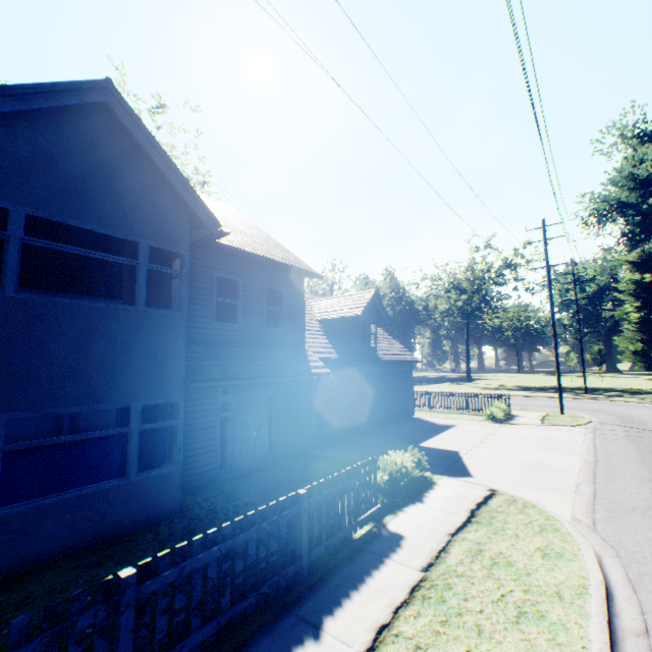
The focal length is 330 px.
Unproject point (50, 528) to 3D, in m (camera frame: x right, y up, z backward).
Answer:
(-4.73, -3.47, -5.59)

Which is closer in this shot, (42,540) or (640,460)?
(42,540)

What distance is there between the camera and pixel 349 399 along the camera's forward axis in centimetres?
1496

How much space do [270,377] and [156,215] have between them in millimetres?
5141

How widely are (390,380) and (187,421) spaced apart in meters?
11.9

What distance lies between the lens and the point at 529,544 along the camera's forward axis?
5.65m

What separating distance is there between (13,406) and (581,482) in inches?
499

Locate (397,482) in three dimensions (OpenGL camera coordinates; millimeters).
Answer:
(1740, -3789, -7898)

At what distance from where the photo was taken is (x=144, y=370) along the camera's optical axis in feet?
22.9

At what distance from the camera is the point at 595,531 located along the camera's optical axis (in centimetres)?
620

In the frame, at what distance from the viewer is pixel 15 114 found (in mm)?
5695

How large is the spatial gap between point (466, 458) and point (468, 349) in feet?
141

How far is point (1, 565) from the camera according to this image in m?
5.10

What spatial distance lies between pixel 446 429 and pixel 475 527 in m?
10.1

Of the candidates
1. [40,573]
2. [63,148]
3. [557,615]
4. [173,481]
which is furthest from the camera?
[173,481]

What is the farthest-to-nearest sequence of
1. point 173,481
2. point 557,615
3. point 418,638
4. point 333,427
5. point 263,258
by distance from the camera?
point 333,427 → point 263,258 → point 173,481 → point 557,615 → point 418,638

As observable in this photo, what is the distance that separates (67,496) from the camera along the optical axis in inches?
228

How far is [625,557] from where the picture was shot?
5.37 m

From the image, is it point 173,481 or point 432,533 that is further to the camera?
point 173,481

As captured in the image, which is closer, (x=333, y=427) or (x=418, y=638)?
(x=418, y=638)

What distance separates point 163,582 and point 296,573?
2282 mm

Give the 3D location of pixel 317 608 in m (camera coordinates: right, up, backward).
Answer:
(-0.11, -3.70, -4.26)

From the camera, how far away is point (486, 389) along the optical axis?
37656 mm
